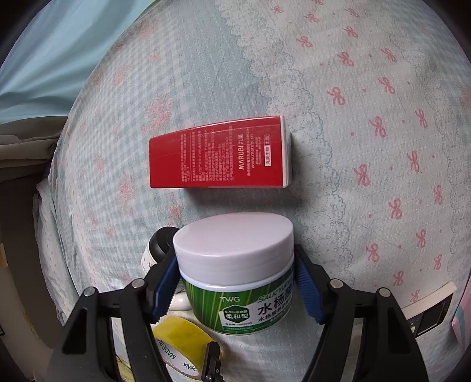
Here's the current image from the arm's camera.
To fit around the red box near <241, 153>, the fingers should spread 1.6 inches.
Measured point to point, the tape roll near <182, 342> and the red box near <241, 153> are 7.8 inches apart.
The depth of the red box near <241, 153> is 4.0 inches.
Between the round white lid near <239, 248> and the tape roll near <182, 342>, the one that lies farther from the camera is the tape roll.
